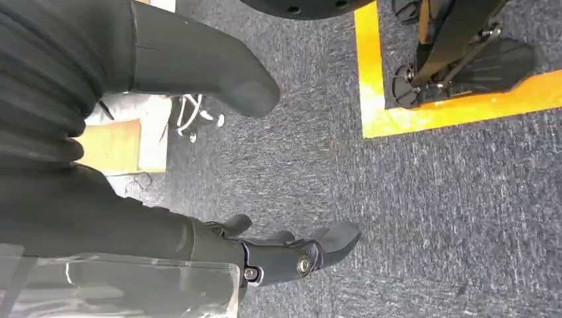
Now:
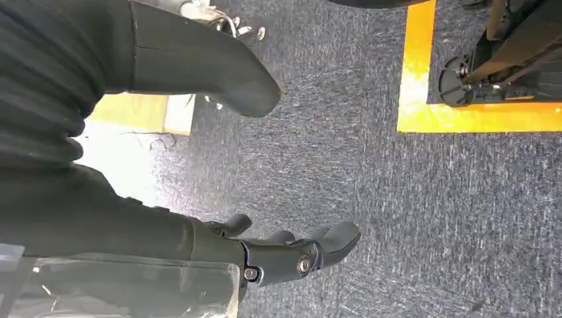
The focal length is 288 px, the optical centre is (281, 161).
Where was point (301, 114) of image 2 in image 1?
[273, 135]
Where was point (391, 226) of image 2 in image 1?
[372, 227]
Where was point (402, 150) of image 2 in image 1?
[371, 154]
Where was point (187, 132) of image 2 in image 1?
[162, 169]
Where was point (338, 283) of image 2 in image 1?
[331, 294]
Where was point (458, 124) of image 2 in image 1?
[415, 123]
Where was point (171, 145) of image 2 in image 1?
[147, 184]
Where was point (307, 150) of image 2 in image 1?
[283, 169]
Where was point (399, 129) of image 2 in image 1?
[365, 136]
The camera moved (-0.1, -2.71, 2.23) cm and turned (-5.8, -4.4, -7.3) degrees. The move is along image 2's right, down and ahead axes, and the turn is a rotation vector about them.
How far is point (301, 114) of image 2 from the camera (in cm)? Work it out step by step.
Match in image 1: (273, 135)
Lens distortion: small
With the camera's turn undone = (273, 135) rotated by (5.8, 4.4, 7.3) degrees = (300, 106)
Parallax in y = 106 − 114 = -8 px, too small to triangulate
Depth ≈ 82.7 cm
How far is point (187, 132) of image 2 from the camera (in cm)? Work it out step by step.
Match in image 1: (162, 169)
Lens distortion: small
With the camera's turn undone = (162, 169) rotated by (5.8, 4.4, 7.3) degrees = (188, 127)
Parallax in y = 127 − 132 = -5 px, too small to triangulate
Depth ≈ 134.9 cm
